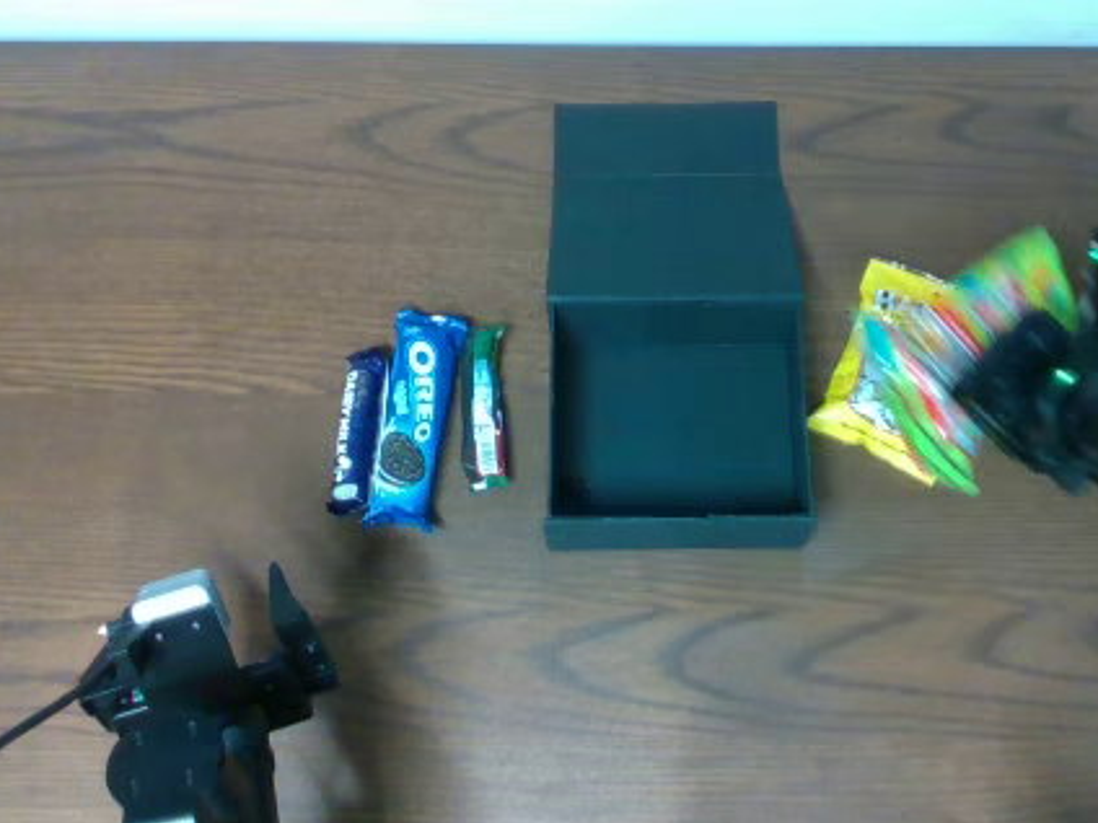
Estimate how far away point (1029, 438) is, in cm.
67.8
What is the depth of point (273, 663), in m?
0.694
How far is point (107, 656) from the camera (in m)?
0.707
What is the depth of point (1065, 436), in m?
0.637
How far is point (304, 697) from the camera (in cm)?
72.2
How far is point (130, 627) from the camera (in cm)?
74.8
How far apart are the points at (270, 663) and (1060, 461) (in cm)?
47.7
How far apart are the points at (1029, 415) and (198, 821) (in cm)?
48.4
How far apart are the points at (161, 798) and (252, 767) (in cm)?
9.8
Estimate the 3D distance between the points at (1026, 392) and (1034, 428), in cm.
2.2
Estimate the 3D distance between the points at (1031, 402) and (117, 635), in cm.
56.3
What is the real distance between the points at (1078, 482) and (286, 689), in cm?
48.7
